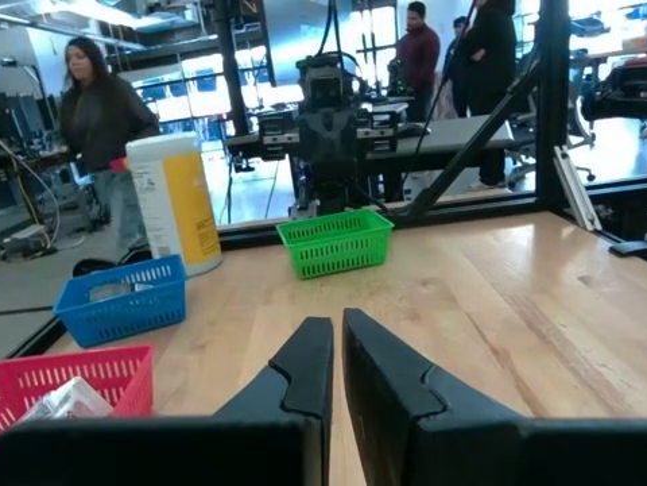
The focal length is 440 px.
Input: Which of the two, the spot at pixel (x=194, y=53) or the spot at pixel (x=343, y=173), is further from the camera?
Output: The spot at pixel (x=194, y=53) lies farther out.
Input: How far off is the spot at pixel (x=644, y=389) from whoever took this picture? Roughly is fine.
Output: Estimated at 0.34m.
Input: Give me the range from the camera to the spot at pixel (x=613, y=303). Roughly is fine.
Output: Around 0.46m.
